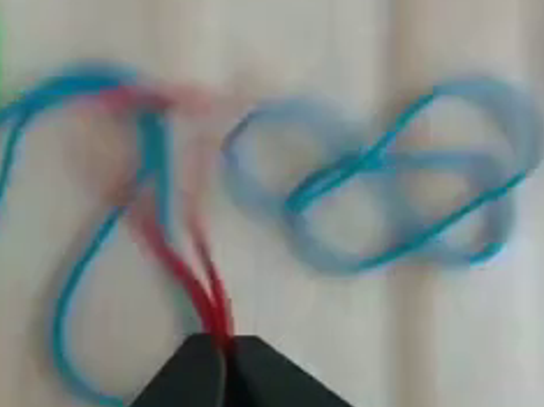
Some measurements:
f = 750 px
How far is the spot at (x=160, y=378) from where the picture was taken? roughly 8.6cm
If I drew a straight line from the spot at (x=93, y=334) to the spot at (x=5, y=72), how long would it be? roughly 5.5cm
The spot at (x=505, y=52) vs the spot at (x=5, y=72), which is nearer the lens? the spot at (x=5, y=72)
Please report the distance between the lens and the spot at (x=422, y=35). roughly 18.9cm
